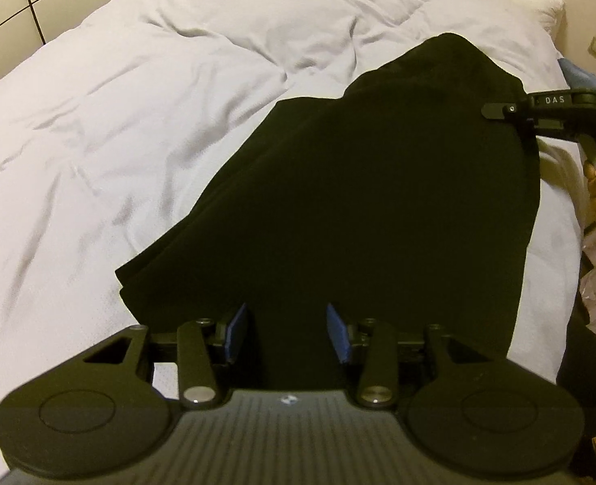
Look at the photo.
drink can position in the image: no drink can visible
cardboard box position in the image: not visible
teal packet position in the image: not found
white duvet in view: YES
